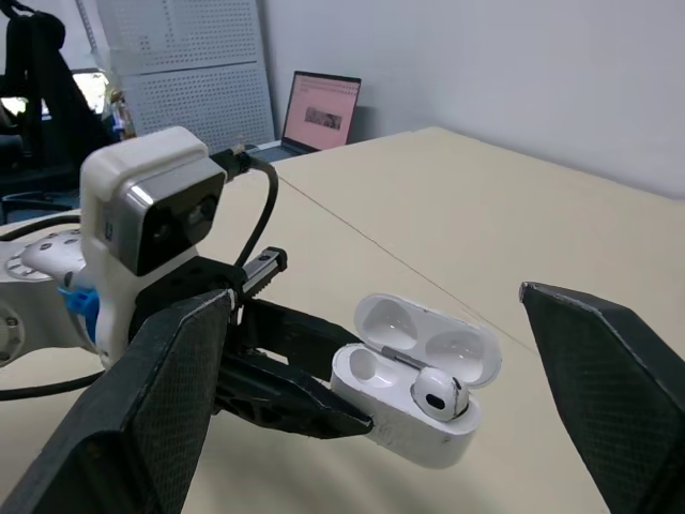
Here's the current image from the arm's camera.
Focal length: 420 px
> Who's farther from the camera here, point column 394, row 447 or point column 66, row 326?
Point column 66, row 326.
> Which of point column 305, row 414 and point column 610, row 334 is at the greater distance from the camera?
Point column 305, row 414.
> Is point column 226, row 273 further away from the camera than point column 170, row 32? (Y/N)
N.
> What distance is point column 459, row 497 from the camera at? Roughly is fine.
9 in.
> How far is point column 394, row 447 located from point column 610, row 334? Roughly is fine.
3 in.
